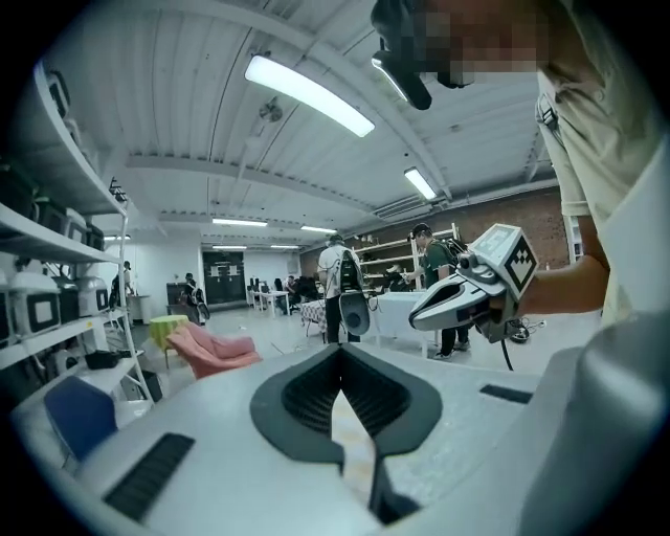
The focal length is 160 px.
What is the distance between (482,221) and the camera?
291.7 cm

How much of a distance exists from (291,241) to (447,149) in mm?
4774

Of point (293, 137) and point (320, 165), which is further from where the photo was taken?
point (320, 165)

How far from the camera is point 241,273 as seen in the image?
4.910 meters

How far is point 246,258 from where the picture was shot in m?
4.782

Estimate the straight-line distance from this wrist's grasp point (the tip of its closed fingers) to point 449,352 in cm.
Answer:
228.9

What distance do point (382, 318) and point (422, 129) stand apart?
103.22 inches

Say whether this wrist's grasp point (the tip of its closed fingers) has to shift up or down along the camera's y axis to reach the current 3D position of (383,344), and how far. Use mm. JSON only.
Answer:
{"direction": "down", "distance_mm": 1212}

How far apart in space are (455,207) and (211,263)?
7426 mm

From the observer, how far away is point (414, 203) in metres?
3.495

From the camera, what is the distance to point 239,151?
1673 mm

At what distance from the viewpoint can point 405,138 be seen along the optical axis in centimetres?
151.5

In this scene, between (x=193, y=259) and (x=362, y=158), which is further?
(x=193, y=259)

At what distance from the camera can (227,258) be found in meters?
4.694

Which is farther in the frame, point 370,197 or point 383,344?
point 370,197

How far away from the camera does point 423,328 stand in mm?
199

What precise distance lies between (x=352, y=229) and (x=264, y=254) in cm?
302.2

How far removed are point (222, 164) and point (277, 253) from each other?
362.0cm

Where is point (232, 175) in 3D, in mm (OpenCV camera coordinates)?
(-1515, -1336, 1887)

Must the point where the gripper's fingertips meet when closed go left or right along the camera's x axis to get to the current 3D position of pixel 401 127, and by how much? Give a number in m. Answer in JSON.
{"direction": "right", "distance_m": 0.706}

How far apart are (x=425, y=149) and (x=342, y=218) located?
3123mm

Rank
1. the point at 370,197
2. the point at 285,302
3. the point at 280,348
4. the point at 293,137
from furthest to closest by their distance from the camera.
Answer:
the point at 285,302, the point at 370,197, the point at 280,348, the point at 293,137

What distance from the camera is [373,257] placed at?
4783 mm

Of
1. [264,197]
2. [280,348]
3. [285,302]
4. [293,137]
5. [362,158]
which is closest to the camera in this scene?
[293,137]

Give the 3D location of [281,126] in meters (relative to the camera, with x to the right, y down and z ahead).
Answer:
(-0.644, -1.634, 1.426)

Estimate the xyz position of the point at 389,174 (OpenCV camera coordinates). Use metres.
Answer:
(1.002, -1.736, 2.650)

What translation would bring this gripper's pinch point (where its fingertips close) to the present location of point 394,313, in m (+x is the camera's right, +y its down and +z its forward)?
(0.746, 0.565, 1.852)
